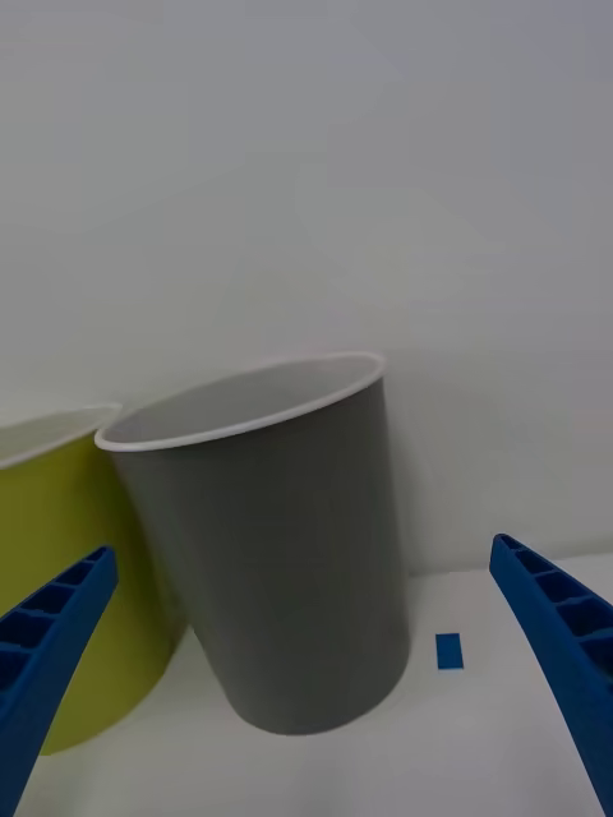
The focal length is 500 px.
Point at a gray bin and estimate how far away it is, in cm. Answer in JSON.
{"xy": [280, 562], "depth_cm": 29.8}
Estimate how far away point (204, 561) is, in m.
0.303
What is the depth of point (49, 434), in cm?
47.9
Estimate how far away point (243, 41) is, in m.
0.385
